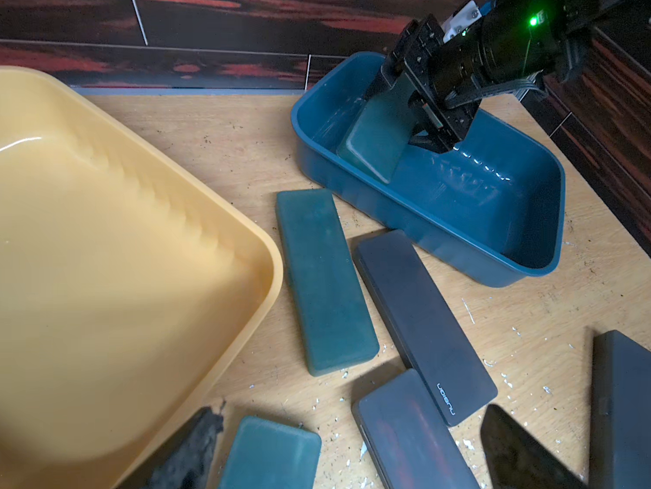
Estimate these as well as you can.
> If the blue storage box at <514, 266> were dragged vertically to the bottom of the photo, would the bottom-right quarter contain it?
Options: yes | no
yes
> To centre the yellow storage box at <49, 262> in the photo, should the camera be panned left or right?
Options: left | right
left
